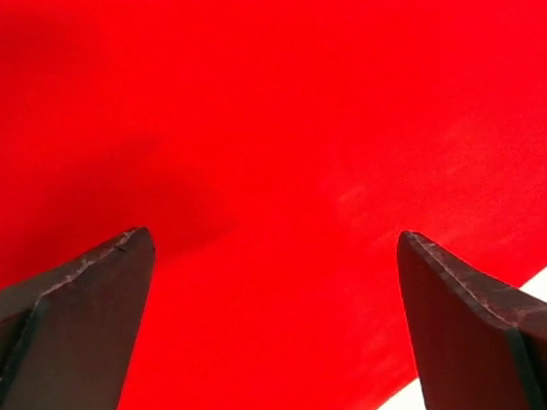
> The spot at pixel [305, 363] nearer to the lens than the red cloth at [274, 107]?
No
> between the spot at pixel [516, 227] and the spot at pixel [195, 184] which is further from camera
The spot at pixel [516, 227]
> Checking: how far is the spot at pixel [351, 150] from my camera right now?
19.8 cm
